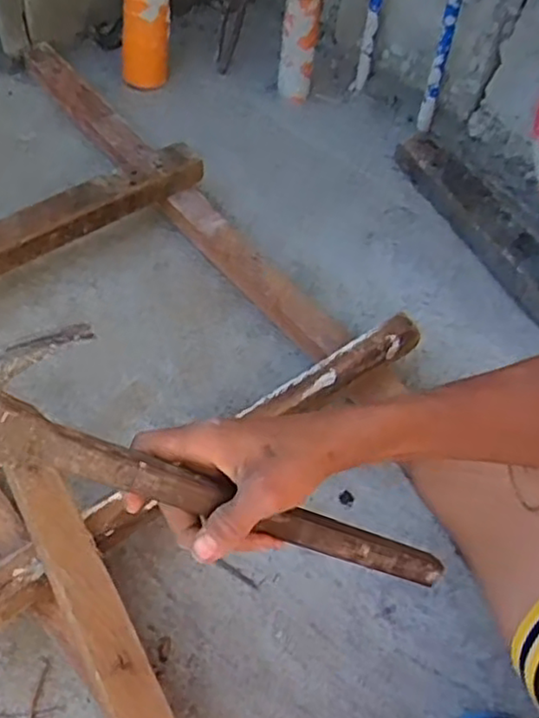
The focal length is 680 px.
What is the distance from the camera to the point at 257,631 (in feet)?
2.347

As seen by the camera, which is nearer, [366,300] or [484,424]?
[484,424]

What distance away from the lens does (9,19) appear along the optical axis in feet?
4.196

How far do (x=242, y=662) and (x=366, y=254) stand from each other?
0.638m

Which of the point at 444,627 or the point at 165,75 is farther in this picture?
the point at 165,75

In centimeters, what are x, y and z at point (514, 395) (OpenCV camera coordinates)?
(14.8, 2.4, 43.0)

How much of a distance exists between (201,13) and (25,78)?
425 mm

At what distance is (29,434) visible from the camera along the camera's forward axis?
344 mm

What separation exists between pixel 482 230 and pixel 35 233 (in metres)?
0.661

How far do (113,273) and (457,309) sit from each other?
1.684ft

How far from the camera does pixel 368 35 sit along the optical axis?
1230 millimetres

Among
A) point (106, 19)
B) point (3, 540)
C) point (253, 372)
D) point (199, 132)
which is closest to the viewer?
point (3, 540)

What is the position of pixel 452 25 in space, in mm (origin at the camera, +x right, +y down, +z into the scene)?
(273, -504, 1098)

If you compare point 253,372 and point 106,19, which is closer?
point 253,372

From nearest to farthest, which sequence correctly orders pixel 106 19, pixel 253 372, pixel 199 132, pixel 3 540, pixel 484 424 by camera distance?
pixel 484 424, pixel 3 540, pixel 253 372, pixel 199 132, pixel 106 19

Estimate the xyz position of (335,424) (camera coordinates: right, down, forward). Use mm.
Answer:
(39, 40, 410)

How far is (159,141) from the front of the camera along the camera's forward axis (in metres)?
1.153

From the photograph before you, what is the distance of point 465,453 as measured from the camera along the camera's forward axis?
0.454m

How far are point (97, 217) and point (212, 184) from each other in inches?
8.32

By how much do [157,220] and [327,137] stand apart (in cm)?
36.2

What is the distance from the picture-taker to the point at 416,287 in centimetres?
104.2

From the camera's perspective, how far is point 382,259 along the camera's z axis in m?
1.074

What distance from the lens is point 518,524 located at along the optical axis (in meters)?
0.585
